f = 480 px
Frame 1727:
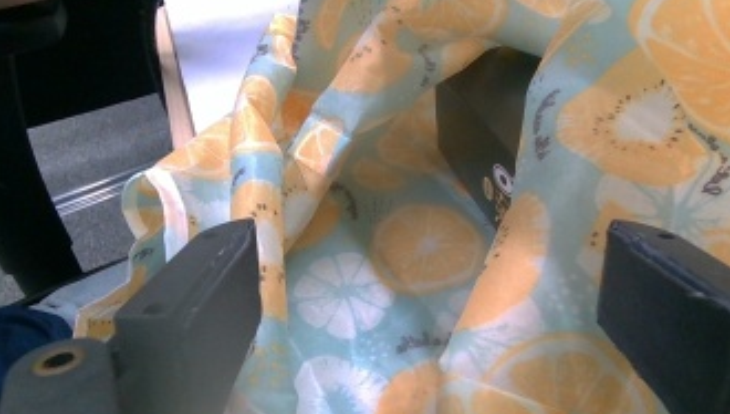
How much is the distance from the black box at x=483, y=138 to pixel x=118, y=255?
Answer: 118.9cm
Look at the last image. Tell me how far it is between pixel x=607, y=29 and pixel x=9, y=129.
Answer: 46.1cm
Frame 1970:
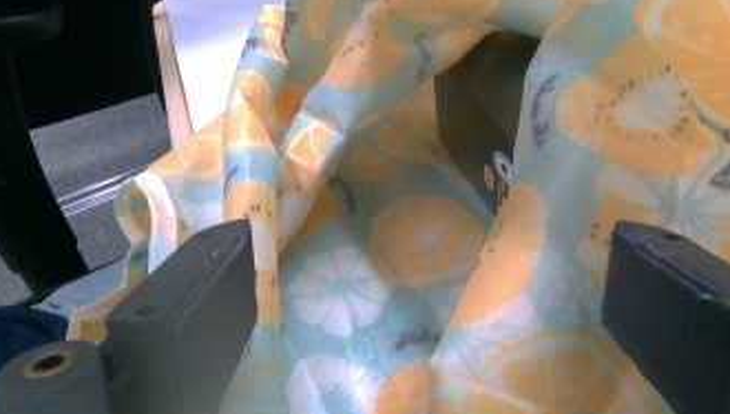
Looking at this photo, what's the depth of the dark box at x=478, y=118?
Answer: 20.7cm
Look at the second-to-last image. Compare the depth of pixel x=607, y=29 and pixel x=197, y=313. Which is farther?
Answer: Pixel x=607, y=29
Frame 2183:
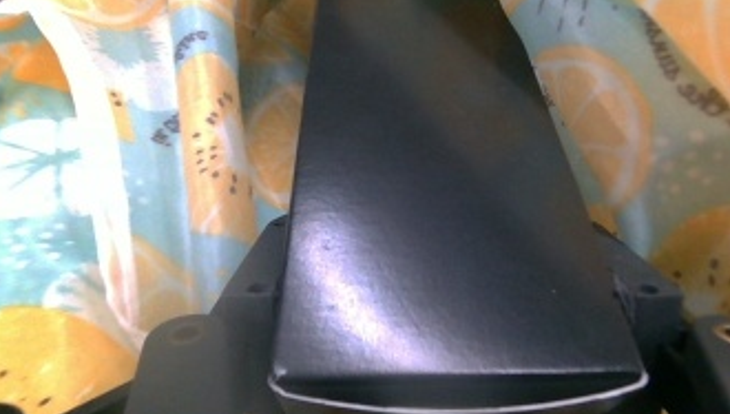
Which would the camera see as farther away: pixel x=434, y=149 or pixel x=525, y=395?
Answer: Pixel x=434, y=149
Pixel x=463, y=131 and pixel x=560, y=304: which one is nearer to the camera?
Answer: Pixel x=560, y=304
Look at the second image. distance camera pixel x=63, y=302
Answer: 36.2cm
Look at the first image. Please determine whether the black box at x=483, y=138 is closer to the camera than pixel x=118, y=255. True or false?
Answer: True
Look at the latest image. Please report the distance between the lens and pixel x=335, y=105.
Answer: 9.6cm
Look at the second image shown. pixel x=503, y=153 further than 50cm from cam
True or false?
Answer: False
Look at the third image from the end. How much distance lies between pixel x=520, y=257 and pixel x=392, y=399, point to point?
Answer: 7.2cm
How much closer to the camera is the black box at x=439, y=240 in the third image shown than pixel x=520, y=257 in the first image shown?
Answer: 6.9cm
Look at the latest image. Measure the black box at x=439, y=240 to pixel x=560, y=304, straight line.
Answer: 2.0cm
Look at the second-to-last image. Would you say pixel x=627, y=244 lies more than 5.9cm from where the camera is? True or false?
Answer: True
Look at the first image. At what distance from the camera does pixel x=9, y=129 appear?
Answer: 41.7cm
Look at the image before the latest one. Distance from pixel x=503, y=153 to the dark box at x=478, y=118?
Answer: 2.2cm
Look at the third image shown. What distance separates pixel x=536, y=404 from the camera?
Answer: 6.2cm
